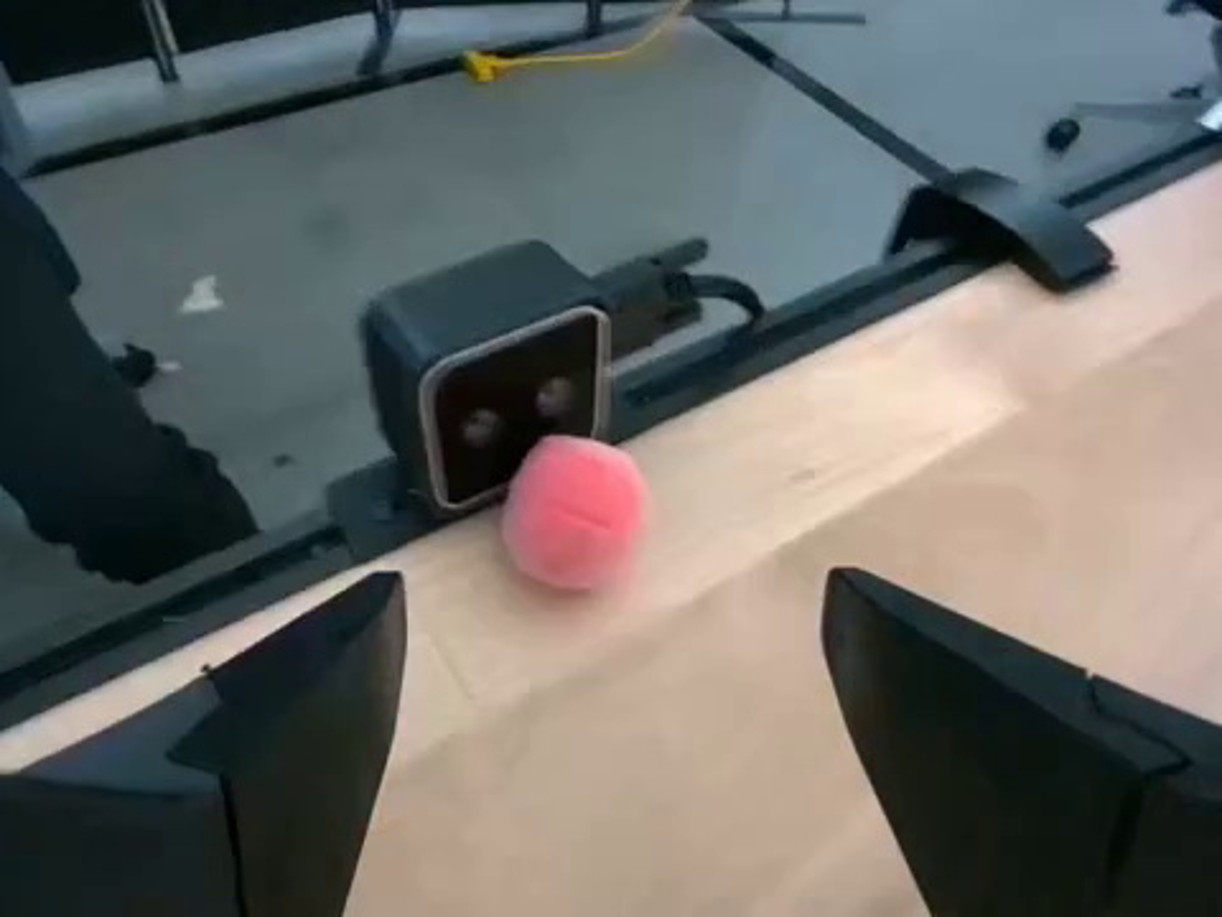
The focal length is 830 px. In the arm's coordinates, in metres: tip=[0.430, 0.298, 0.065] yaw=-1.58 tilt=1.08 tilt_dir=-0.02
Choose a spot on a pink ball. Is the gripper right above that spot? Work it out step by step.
Pink ball: pixel (576, 497)
Where the gripper would land: (578, 781)
Offset right in the picture ≈ 0.000 m
Offset up in the picture ≈ 0.048 m
Picture right, in the arm's axes = (cos(yaw), sin(yaw)) = (cos(-1.58), sin(-1.58)) = (-0.009, -1.000)
Picture up, in the arm's axes = (-sin(yaw), cos(yaw)) = (1.000, -0.009)
Move = offset right × picture right + offset up × picture up = 0.000 × (-0.009, -1.000) + 0.048 × (1.000, -0.009) = (0.048, 0.000) m
New position = tip + move = (0.430, 0.298) + (0.048, 0.000) = (0.478, 0.298) m
Distance to move = √(0.048² + 0.000²) = 0.048 m
Lined up (within 0.02 m)? 0.048 ≥ 0.02, so no
